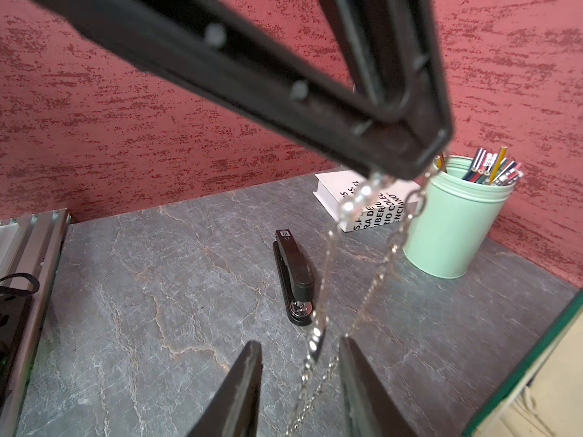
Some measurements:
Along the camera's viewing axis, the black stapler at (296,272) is 31 centimetres out.
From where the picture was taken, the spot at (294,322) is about 32 centimetres away.
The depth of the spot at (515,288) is 38 centimetres.
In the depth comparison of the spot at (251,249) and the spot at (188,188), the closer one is the spot at (251,249).
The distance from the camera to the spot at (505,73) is 43 centimetres.
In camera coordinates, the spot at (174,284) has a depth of 36 centimetres.
